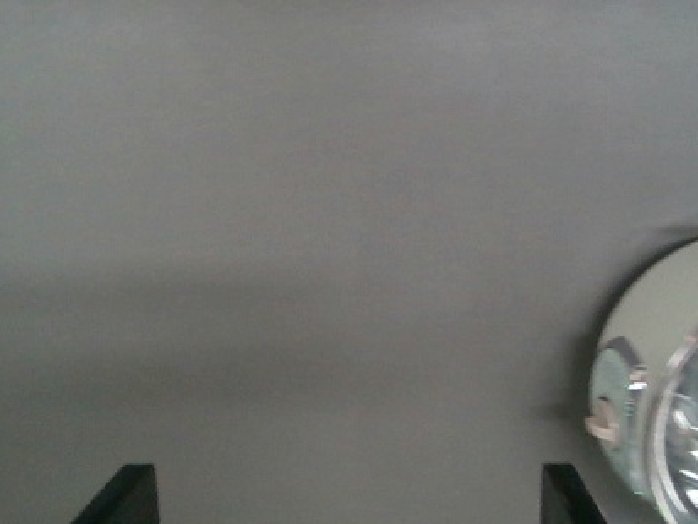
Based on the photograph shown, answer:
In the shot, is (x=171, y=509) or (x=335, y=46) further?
(x=171, y=509)

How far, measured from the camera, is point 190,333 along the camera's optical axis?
1.937 ft

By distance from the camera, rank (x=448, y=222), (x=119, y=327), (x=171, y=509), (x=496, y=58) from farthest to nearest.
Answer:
(x=171, y=509)
(x=119, y=327)
(x=448, y=222)
(x=496, y=58)

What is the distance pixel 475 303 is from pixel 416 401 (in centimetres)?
10.6

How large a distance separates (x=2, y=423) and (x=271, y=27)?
1.437 ft

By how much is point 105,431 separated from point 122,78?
320 mm

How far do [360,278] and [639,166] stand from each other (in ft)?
0.83

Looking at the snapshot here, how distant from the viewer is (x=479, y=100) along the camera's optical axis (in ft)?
1.73

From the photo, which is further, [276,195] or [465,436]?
[465,436]

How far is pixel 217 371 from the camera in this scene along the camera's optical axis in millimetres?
597

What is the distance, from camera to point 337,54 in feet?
1.73

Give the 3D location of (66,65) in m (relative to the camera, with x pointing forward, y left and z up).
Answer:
(0.541, 0.230, 0.161)

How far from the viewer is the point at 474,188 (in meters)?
0.54

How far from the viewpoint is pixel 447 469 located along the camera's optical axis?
0.61 m

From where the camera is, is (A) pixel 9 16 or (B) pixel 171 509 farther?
(B) pixel 171 509

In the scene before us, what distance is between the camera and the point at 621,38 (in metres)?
0.51

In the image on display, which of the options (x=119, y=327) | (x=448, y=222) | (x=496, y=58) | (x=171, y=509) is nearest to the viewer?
(x=496, y=58)

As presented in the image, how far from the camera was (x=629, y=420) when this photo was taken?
0.47 metres

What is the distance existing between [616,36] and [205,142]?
13.56 inches

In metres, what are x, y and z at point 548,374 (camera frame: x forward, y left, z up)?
(0.580, -0.179, -0.101)

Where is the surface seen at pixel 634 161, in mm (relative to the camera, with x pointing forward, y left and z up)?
(531, -237, 84)

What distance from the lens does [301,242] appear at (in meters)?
0.56

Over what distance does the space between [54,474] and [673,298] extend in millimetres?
572
